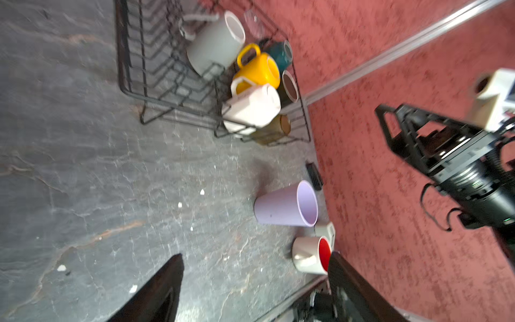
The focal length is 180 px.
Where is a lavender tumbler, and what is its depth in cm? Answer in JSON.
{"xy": [288, 207], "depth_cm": 36.2}
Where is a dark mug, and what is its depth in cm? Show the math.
Pixel: (279, 50)
Endpoints: (273, 43), (289, 64)
Apparent size = √((289 - 273)² + (64 - 43)²) = 26 px
Actual size ≈ 6.7 cm
Distance from the camera = focal length · actual size / apparent size = 180 · 6.7 / 26 = 46.4 cm
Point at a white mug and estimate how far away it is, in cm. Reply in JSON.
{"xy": [312, 249], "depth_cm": 46.6}
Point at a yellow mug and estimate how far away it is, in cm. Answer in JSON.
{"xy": [260, 72], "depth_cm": 40.3}
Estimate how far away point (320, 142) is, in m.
0.896
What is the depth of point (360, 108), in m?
0.801
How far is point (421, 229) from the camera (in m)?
0.614
